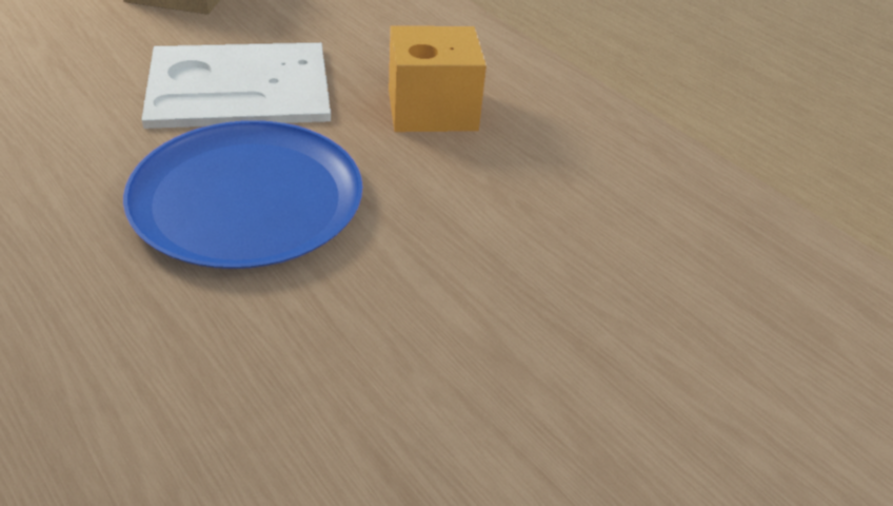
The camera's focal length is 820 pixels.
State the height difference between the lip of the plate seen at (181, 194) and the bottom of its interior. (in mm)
11

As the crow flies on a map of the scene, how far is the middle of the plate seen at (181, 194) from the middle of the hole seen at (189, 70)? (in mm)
187

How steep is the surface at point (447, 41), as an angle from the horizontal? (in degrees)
0

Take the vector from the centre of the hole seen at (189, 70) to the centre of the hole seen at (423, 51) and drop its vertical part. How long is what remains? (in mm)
216

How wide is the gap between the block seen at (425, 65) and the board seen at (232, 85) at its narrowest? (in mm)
55

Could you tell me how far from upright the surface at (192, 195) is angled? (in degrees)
90

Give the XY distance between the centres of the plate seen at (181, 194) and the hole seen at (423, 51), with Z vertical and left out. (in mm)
183

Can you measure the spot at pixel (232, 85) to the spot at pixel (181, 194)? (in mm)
149

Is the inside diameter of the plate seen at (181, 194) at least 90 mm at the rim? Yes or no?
yes

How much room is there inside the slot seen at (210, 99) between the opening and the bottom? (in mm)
4

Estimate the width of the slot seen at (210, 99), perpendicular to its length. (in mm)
24

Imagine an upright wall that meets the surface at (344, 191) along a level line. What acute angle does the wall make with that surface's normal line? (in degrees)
23

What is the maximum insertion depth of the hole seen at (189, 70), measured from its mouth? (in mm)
7

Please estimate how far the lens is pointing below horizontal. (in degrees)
43

